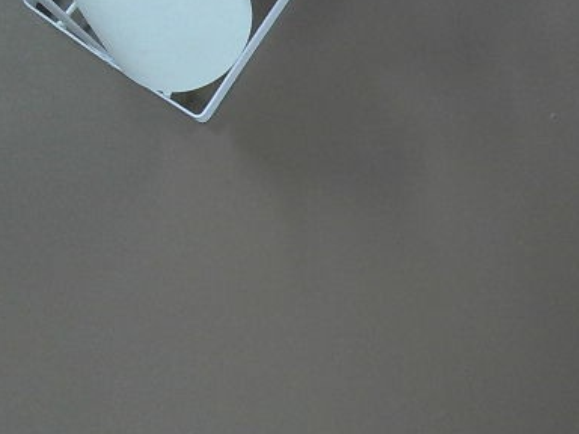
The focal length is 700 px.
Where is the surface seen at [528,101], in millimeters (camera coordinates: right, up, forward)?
(147, 71, 423)

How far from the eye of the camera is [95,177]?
1.454 ft

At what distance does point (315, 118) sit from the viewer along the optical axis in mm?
434

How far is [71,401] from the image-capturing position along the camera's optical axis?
0.433 meters

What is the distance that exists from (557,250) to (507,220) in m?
0.035

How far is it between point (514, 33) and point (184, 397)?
0.986 feet

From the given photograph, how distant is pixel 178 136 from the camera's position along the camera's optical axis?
441 millimetres

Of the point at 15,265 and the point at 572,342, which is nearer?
the point at 572,342

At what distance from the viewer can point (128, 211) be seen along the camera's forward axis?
17.30 inches

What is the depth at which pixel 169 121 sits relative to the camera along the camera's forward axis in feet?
1.450

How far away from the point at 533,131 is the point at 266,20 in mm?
178

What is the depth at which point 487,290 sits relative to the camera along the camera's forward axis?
1.363 ft

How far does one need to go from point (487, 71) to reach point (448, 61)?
0.083 feet

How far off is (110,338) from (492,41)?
0.971ft

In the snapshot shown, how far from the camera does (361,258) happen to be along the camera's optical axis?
1.392 ft

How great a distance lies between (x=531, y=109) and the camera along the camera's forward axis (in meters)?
0.422

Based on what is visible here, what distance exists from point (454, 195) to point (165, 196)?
0.177m

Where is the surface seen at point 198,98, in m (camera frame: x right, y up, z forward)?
(-0.056, 0.073, 0.440)

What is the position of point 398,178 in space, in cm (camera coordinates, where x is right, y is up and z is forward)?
(6.7, 2.4, 42.6)
